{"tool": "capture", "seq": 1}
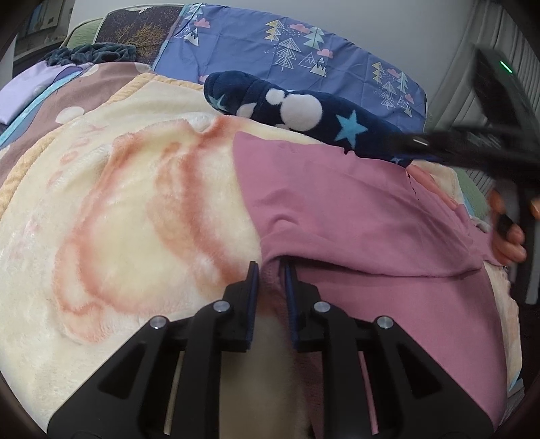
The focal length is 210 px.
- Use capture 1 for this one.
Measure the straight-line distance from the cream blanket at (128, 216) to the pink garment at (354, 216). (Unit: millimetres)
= 189
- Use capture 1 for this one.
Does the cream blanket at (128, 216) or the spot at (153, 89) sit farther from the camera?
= spot at (153, 89)
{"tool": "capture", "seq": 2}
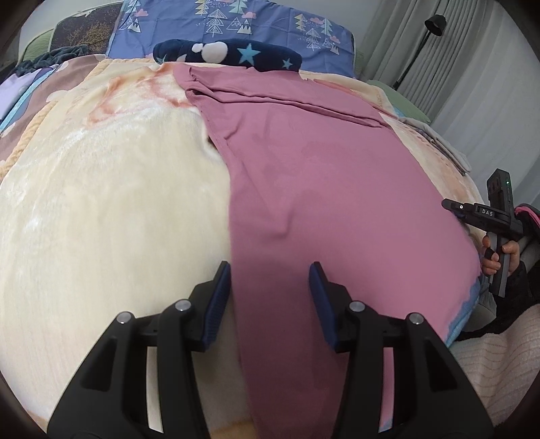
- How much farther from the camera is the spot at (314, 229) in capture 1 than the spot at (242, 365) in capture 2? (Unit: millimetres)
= 69
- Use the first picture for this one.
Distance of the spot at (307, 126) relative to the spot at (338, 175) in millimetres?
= 106
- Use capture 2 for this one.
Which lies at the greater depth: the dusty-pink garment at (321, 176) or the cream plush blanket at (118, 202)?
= dusty-pink garment
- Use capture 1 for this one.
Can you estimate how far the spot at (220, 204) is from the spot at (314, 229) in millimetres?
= 73
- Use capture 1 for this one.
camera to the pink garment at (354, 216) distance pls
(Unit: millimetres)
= 185
